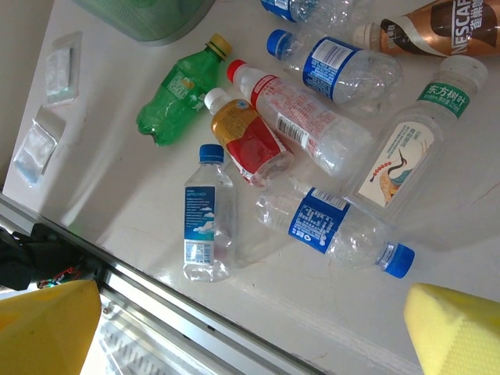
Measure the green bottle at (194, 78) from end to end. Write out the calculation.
Actual size ≈ 15.3 cm
Endpoints: (152, 135), (224, 40)
Apparent size = √((224 - 152)² + (135 - 40)²) = 119 px
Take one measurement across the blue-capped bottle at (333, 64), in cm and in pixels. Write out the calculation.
Actual size ≈ 5.3 cm
Endpoints: (323, 94), (341, 42)
Apparent size = √((341 - 323)² + (94 - 42)²) = 55 px
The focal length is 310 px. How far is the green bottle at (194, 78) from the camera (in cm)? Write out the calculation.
Depth = focal length × actual size / apparent size = 310 × 15.3 / 119 = 39.9 cm
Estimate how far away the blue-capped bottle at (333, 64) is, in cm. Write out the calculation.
Depth = focal length × actual size / apparent size = 310 × 5.3 / 55 = 29.9 cm
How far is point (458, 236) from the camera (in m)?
0.288
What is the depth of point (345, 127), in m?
0.290
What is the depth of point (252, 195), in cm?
38.5
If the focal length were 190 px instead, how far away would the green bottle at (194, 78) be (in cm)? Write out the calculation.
Depth = focal length × actual size / apparent size = 190 × 15.3 / 119 = 24.4 cm
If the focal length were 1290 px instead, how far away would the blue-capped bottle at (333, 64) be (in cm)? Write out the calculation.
Depth = focal length × actual size / apparent size = 1290 × 5.3 / 55 = 124.3 cm
